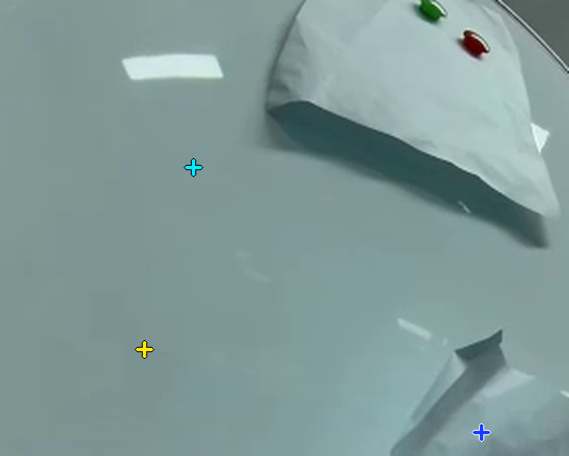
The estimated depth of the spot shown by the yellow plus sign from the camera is 0.102 m.
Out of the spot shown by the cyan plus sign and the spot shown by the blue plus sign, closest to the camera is the spot shown by the blue plus sign.
